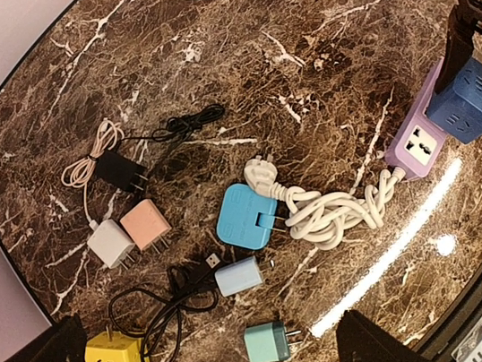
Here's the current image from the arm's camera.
[request] Suppose the image were accidentally flipped horizontally. Would the blue square adapter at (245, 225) then show up to the left or right of the white charger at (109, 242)?
A: right
B: left
[reply] B
[request] Moving the center of a region of interest from the white charger over to the blue square adapter, is the horizontal move to the right or left?
A: right
B: left
[reply] A
